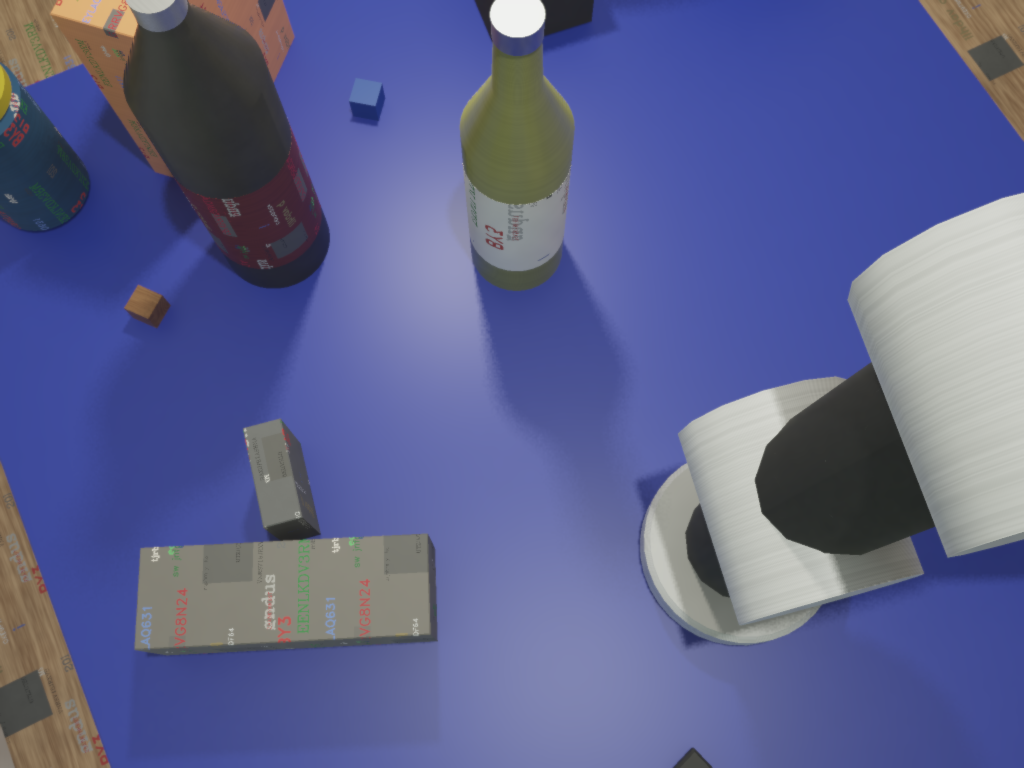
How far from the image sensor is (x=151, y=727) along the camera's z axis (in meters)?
0.738

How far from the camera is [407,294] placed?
0.840 metres

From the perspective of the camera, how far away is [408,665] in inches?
29.56

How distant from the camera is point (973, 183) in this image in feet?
2.854

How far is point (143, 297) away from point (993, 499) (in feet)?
2.148

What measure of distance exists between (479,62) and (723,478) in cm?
49.5

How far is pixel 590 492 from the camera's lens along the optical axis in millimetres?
790

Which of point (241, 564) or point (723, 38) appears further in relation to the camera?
point (723, 38)

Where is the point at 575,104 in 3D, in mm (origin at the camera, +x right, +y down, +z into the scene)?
(55, -244, 894)

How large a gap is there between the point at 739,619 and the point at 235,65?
1.434 ft

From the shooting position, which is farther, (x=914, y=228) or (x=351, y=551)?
(x=914, y=228)

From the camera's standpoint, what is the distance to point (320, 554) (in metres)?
0.706

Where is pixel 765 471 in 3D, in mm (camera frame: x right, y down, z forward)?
(136, 47, 550)

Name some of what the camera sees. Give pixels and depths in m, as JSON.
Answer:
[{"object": "bottle", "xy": [225, 140], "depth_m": 0.632}, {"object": "block", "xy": [367, 99], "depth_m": 0.870}]

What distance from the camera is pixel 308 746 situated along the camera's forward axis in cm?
73.4

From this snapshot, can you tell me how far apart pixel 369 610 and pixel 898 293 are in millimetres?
429

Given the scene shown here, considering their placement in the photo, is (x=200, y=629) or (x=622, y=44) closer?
(x=200, y=629)

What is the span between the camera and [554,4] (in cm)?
87.7
